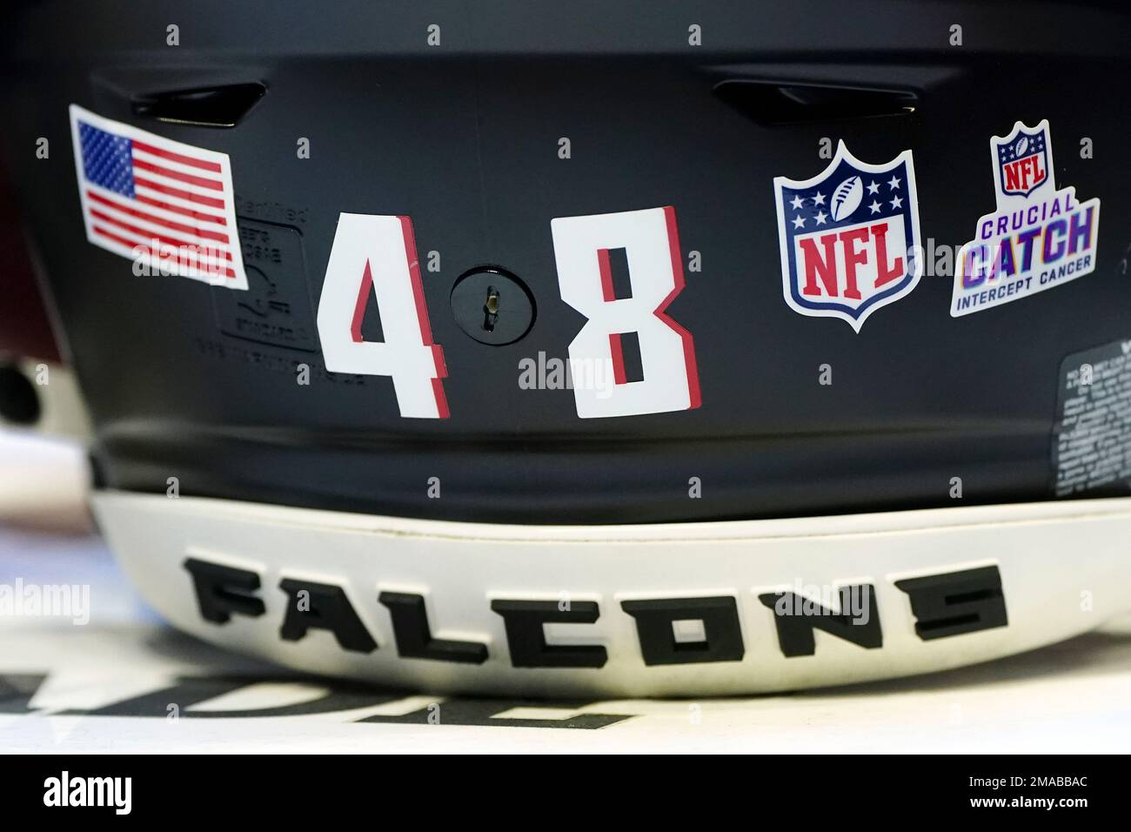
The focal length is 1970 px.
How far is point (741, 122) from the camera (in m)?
0.32
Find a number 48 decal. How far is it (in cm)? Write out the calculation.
Location: (579, 282)
Edge pixels: (321, 302), (688, 333)
Size in the image = √((688 − 321)² + (333 − 302)²) = 368 px
Real size ≈ 6.2 cm
Depth = focal length × real size / size in the image = 1970 × 6.2 / 368 = 33.2 cm
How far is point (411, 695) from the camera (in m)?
0.36
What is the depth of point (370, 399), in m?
0.34
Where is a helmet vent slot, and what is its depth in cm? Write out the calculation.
Location: (813, 101)
Edge pixels: (715, 94), (916, 105)
Size in the image = √((916 − 715)² + (105 − 94)²) = 201 px
Real size ≈ 3.3 cm
Depth = focal length × real size / size in the image = 1970 × 3.3 / 201 = 32.3 cm
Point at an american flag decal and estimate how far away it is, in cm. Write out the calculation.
Location: (157, 202)
Edge pixels: (70, 120), (247, 278)
Size in the image = √((247 − 70)² + (278 − 120)²) = 237 px
Real size ≈ 4.2 cm
Depth = focal length × real size / size in the image = 1970 × 4.2 / 237 = 34.9 cm
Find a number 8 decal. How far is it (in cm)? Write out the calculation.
Location: (626, 312)
Edge pixels: (609, 215), (643, 412)
Size in the image = √((643 − 609)² + (412 − 215)²) = 200 px
Real size ≈ 3.4 cm
Depth = focal length × real size / size in the image = 1970 × 3.4 / 200 = 33.5 cm
